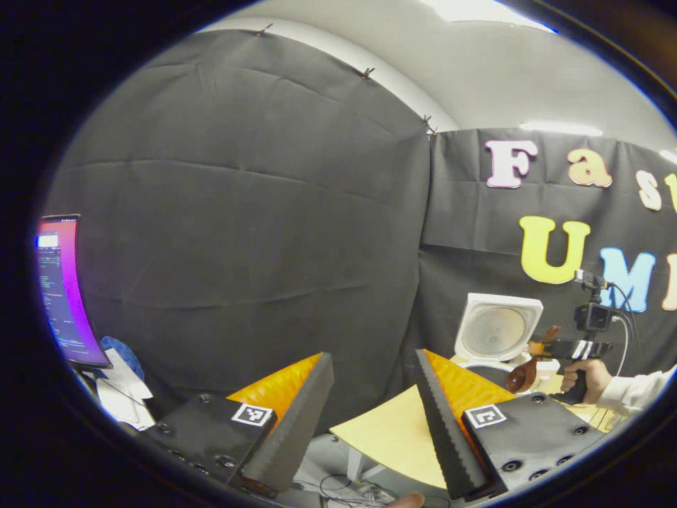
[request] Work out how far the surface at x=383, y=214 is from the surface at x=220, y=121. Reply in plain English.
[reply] Roughly 0.820 metres in a straight line.
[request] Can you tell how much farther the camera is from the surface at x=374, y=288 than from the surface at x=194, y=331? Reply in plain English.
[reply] By about 0.479 metres.
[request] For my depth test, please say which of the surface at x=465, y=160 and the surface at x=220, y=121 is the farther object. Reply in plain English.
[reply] The farther one is the surface at x=465, y=160.
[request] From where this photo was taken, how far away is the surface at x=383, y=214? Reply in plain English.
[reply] The camera is 1.017 metres from the surface at x=383, y=214.
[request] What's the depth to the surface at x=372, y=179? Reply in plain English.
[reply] The depth is 0.961 metres.
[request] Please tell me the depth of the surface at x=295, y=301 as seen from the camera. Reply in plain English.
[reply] It's about 0.755 metres away.
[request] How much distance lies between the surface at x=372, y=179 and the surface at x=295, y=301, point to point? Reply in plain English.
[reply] About 0.673 metres, straight-line.
